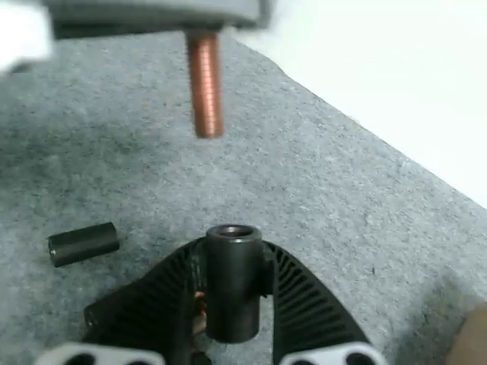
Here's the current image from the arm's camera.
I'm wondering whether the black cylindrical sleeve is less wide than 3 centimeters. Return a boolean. True
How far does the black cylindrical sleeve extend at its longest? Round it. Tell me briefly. close to 4 centimeters
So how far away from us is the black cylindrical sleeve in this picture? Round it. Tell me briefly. The camera is 11 centimeters from the black cylindrical sleeve.
